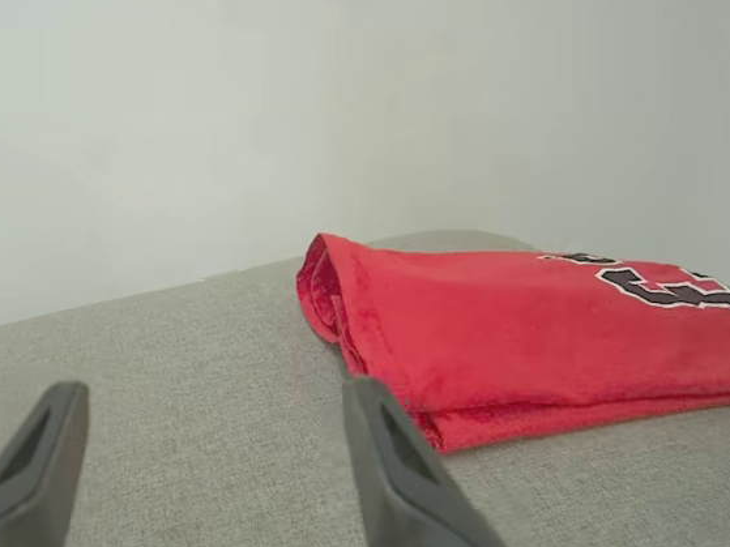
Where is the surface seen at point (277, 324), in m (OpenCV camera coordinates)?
(-0.053, 0.031, 0.390)

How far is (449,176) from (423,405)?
18.55 inches

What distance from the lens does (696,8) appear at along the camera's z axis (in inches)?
29.44

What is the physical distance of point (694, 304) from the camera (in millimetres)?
358

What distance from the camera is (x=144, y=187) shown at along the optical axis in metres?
0.60

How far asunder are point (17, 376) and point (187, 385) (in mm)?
110

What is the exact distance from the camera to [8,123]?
1.761 ft

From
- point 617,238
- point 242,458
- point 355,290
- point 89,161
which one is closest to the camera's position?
point 242,458

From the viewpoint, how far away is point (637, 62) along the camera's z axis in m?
0.75

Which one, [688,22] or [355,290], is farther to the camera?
[688,22]

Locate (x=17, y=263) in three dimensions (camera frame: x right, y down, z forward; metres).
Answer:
(-0.335, -0.012, 0.578)

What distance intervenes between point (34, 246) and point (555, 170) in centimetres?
55.6

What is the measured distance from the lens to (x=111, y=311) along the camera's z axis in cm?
43.1

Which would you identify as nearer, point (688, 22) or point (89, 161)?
point (89, 161)

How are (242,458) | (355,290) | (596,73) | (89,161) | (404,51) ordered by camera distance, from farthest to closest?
1. (596,73)
2. (404,51)
3. (89,161)
4. (355,290)
5. (242,458)

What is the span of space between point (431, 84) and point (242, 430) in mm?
475

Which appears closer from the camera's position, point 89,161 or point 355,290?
point 355,290

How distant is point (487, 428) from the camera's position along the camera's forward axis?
28.1 centimetres

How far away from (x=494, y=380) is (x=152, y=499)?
15.5 cm

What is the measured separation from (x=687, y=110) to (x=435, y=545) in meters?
0.82

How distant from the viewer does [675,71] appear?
76.7 centimetres

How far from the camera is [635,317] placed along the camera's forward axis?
0.34 meters

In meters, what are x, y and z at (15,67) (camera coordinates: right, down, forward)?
(-0.300, -0.181, 0.525)
